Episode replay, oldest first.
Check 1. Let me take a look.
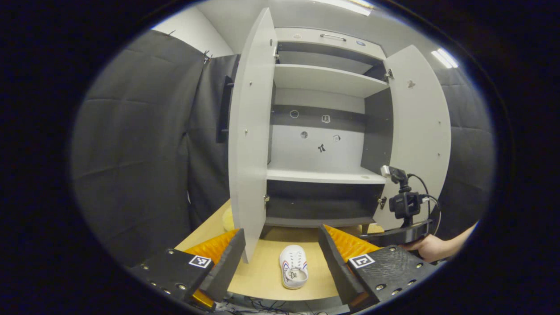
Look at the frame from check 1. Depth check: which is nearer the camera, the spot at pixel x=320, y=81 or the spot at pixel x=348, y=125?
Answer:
spot at pixel x=320, y=81
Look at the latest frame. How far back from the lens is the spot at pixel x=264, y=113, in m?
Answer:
0.380
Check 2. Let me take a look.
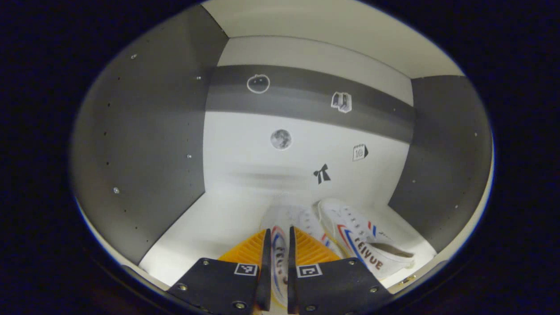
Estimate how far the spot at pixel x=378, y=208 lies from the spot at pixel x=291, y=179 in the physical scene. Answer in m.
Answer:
0.273
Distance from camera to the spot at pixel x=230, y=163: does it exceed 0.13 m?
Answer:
yes
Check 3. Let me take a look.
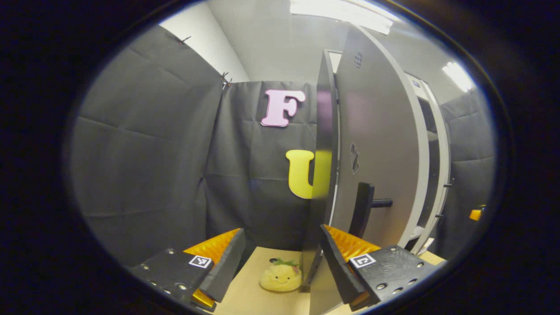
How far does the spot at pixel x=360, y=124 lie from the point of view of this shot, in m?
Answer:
0.244
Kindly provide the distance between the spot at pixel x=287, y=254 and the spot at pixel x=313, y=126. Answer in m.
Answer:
1.032
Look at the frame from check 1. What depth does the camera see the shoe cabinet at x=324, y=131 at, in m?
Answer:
0.728
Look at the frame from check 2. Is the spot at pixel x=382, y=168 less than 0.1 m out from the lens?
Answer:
no
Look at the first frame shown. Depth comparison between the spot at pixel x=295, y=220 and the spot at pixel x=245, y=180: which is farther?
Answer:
spot at pixel x=295, y=220
